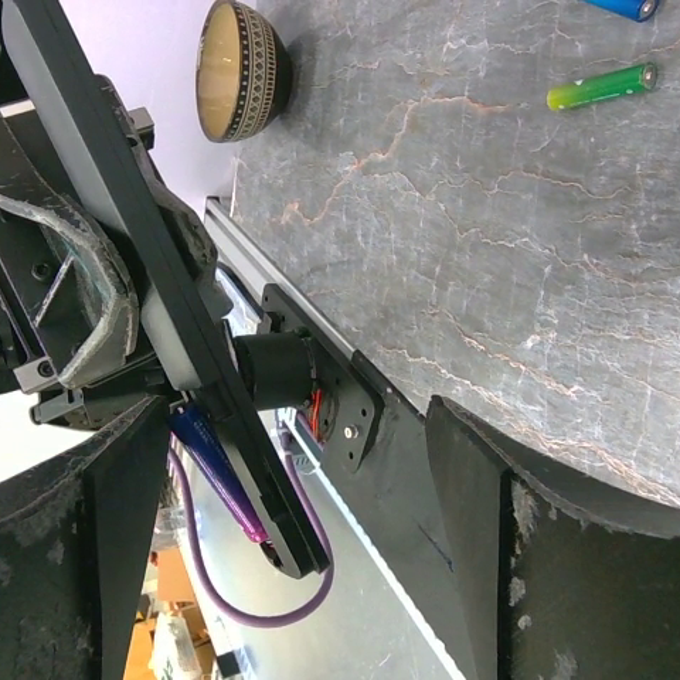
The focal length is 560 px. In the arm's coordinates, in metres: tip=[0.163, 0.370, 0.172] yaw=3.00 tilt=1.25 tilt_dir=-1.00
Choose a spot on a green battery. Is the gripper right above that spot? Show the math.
Green battery: pixel (639, 78)
Where the gripper would land: (296, 408)
Error right in the image ≈ 0.000 m
Error up in the image ≈ 0.112 m
Image right, in the arm's axes = (cos(yaw), sin(yaw)) = (cos(3.00), sin(3.00)) = (-0.990, 0.141)
Image up, in the arm's axes = (-sin(yaw), cos(yaw)) = (-0.141, -0.990)
Move = error right × image right + error up × image up = 0.000 × (-0.990, 0.141) + 0.112 × (-0.141, -0.990) = (-0.016, -0.111) m
Goal = tip + move = (0.163, 0.370) + (-0.016, -0.111) = (0.147, 0.259) m
Length of the move = √((-0.016)² + (-0.111)²) = 0.112 m
Lined up (within 0.02 m)? 0.112 ≥ 0.02, so no
